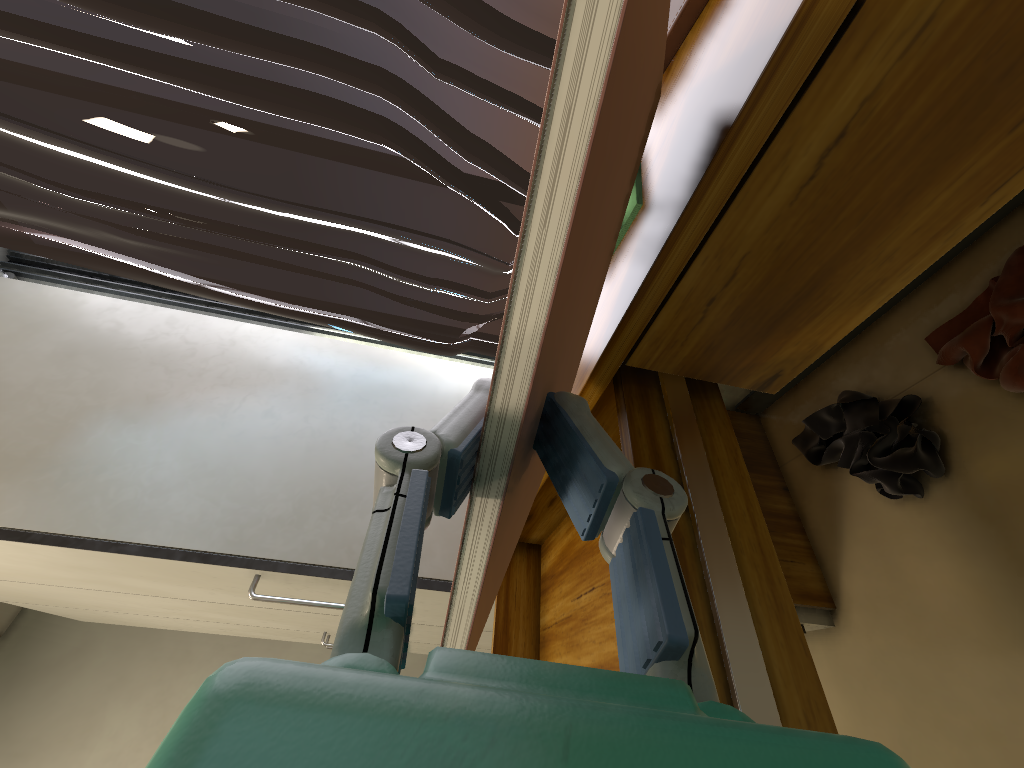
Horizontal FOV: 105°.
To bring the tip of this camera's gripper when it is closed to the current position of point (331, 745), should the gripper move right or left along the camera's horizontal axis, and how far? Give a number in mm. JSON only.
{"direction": "left", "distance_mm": 19}

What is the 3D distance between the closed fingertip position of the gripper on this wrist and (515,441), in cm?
2.7

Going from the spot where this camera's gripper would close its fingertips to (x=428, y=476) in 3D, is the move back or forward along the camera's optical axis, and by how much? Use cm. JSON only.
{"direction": "back", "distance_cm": 3.7}

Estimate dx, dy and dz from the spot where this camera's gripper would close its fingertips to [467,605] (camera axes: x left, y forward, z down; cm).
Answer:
(1.9, 0.4, 5.9)

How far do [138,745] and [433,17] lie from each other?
2.65 meters

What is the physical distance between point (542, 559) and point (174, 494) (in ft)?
2.24

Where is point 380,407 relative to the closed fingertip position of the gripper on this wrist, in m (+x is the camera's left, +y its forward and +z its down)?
(0.311, 0.795, 0.040)

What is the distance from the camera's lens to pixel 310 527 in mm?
734

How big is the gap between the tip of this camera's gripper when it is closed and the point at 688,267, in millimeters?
162

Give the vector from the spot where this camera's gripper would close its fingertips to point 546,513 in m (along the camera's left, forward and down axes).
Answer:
(-0.051, 0.506, 0.193)

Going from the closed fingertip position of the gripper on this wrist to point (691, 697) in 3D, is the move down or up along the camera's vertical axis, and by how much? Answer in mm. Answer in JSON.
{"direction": "down", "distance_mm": 22}

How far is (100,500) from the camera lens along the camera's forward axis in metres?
0.69

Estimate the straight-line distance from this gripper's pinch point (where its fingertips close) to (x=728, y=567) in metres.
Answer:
0.19

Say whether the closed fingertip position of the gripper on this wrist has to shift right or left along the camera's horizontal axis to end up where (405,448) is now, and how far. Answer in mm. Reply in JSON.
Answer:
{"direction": "left", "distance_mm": 28}

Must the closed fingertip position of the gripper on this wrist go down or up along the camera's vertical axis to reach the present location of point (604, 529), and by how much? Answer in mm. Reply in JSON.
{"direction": "down", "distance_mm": 24}

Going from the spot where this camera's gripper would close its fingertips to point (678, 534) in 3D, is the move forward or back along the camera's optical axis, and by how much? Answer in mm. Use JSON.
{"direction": "forward", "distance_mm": 118}

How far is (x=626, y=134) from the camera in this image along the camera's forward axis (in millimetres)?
113

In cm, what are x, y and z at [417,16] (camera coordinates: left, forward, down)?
(15.5, 64.6, -60.2)

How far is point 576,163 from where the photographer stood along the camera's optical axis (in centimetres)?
7.1

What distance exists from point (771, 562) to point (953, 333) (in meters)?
0.81
